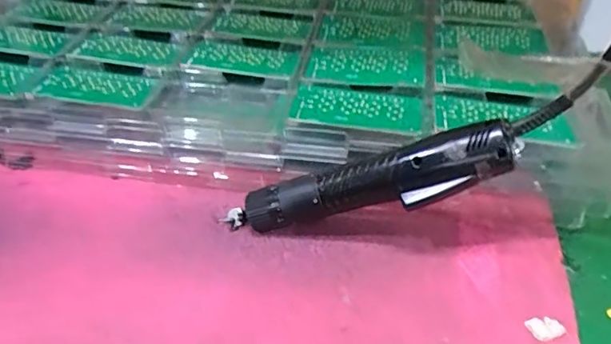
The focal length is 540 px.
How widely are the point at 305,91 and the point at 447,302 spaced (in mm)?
213

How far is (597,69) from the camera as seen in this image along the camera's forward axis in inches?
12.51

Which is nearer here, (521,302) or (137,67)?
(521,302)

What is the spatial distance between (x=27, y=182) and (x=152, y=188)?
11.6 centimetres

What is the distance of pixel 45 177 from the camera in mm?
483

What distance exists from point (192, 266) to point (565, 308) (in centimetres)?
26.5

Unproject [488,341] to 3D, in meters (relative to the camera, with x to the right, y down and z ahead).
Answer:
(0.118, 0.109, 0.345)

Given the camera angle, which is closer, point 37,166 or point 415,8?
point 37,166

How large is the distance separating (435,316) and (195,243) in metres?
0.189

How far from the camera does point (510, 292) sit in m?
0.371

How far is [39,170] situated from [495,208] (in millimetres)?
398

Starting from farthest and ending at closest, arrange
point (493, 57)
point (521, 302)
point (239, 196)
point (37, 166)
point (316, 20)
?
1. point (316, 20)
2. point (37, 166)
3. point (239, 196)
4. point (521, 302)
5. point (493, 57)

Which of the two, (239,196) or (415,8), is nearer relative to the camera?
(239,196)

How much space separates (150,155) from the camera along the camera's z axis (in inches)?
18.17

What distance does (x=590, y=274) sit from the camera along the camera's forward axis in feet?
1.277

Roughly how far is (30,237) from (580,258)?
429 millimetres

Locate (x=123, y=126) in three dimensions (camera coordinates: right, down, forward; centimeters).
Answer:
(-15.3, -3.9, 45.1)

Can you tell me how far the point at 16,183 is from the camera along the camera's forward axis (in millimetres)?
476

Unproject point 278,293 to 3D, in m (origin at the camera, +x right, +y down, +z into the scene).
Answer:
(-0.019, 0.085, 0.376)

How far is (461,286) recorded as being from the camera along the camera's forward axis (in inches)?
14.77

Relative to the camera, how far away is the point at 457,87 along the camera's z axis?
1.522 feet

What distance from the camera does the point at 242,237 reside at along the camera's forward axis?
420mm

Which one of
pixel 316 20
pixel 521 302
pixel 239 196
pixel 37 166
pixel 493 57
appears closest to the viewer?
pixel 493 57
